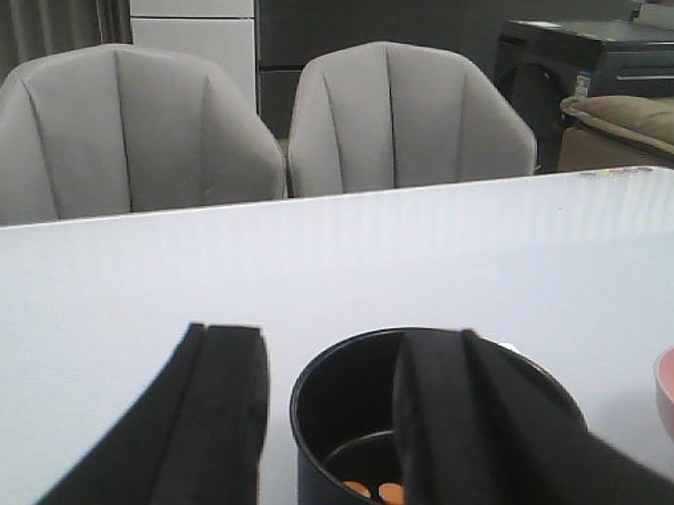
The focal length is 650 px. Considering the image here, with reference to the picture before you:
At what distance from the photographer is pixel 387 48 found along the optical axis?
127.4 cm

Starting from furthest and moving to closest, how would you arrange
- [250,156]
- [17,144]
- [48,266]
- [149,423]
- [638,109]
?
[638,109] → [250,156] → [17,144] → [48,266] → [149,423]

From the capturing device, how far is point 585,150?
74.30 inches

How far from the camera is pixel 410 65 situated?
1.25 metres

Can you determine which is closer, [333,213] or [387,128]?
[333,213]

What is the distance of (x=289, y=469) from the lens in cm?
46.1

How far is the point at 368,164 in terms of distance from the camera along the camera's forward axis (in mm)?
1243

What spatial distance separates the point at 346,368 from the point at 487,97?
2.970 ft

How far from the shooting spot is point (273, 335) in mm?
615

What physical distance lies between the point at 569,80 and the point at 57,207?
1.62 m

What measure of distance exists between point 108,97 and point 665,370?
3.055 ft

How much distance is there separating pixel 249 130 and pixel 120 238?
1.198 ft

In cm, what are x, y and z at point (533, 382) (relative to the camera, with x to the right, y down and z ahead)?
(12.2, 8.0, 41.2)

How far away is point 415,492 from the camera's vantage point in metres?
0.09

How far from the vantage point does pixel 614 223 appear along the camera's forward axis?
87.4cm

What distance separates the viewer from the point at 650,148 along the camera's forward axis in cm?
166.7

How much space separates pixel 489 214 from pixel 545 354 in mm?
335

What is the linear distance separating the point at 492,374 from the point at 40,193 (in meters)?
1.05

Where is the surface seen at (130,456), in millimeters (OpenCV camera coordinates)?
(-24, 24, 79)

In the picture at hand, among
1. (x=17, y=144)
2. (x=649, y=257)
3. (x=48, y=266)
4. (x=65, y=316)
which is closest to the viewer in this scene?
(x=65, y=316)

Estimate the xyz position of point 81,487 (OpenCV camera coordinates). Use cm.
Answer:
(-2.8, 2.6, 7.4)

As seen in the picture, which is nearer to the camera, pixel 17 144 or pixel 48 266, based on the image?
pixel 48 266

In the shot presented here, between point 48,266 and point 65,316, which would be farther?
point 48,266
